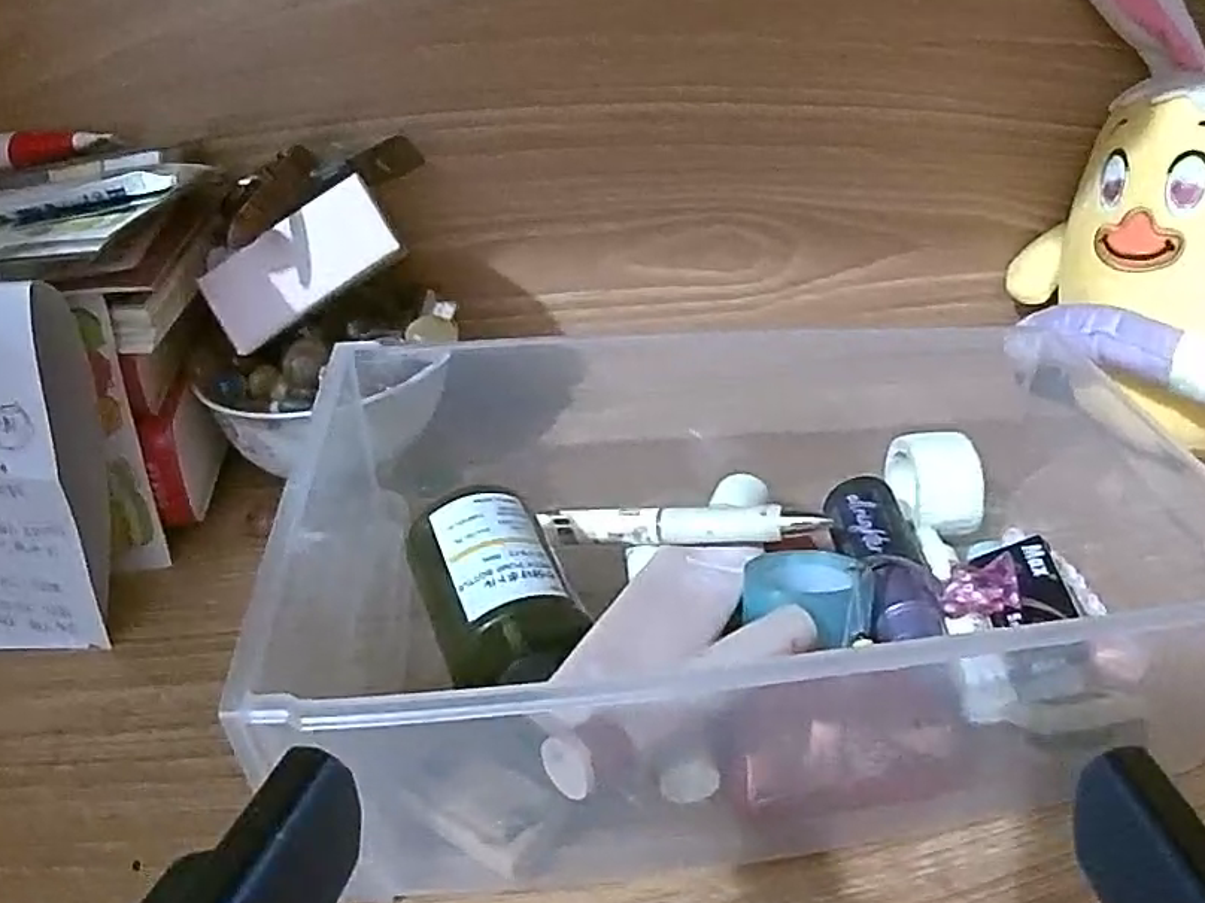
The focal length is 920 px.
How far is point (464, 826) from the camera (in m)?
0.186
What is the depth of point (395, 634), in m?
0.275
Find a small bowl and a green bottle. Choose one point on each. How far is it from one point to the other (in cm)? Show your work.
Small bowl: at (400, 410), depth ≈ 29.2 cm
Green bottle: at (498, 598), depth ≈ 22.9 cm
Difference in the image plane ≈ 7.5 cm
Depth difference = 29.2 − 22.9 = 6.3 cm
Distance = √(difference in the image plane² + depth difference²) = √(7.5² + 6.3²) = 9.8 cm
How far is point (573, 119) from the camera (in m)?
0.368
